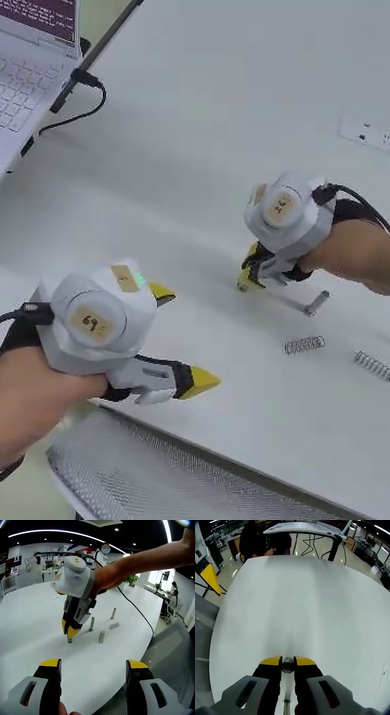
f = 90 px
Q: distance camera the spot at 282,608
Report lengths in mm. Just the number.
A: 193
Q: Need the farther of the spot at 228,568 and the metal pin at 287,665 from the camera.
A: spot at 228,568
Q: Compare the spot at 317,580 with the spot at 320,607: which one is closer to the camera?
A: spot at 320,607
